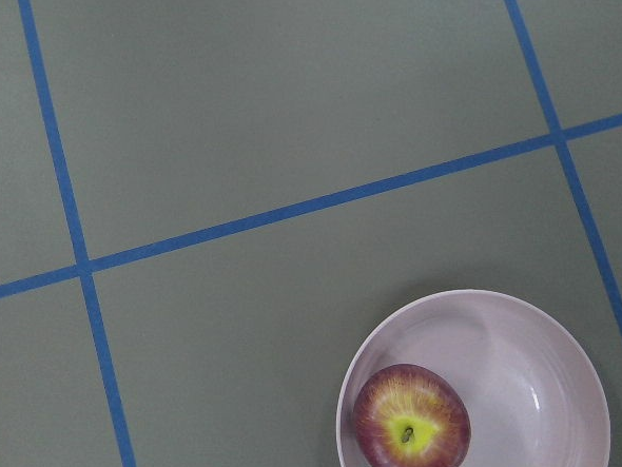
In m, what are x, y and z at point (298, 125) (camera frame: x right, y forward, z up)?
(-0.010, 0.408, 0.089)

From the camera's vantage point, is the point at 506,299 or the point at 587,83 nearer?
the point at 506,299

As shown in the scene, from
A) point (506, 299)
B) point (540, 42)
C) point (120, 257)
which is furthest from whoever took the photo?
point (540, 42)

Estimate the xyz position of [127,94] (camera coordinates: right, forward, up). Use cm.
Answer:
(-15.4, 40.9, 11.7)

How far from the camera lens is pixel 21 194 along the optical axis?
398mm

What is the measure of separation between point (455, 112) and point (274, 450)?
1.016 ft

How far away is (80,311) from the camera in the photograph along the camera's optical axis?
387 mm

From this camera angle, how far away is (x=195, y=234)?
39.6 cm

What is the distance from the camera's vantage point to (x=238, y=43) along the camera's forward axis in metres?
0.415

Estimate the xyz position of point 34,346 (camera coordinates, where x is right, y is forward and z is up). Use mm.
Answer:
(-219, 383, -89)

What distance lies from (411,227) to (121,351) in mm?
252

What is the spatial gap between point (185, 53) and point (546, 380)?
0.393 metres

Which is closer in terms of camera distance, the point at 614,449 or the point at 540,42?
the point at 614,449

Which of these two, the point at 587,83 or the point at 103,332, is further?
the point at 587,83

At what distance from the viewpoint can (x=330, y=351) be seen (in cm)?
38.6

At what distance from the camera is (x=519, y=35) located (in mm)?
420

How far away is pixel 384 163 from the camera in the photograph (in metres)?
0.405

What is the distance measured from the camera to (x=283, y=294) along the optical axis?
15.39 inches

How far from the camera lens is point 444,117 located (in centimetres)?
41.0

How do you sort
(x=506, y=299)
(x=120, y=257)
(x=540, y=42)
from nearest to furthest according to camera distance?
(x=506, y=299)
(x=120, y=257)
(x=540, y=42)

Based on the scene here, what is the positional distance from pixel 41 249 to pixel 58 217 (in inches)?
1.13

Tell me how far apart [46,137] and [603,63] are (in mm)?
472

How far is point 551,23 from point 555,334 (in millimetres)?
262
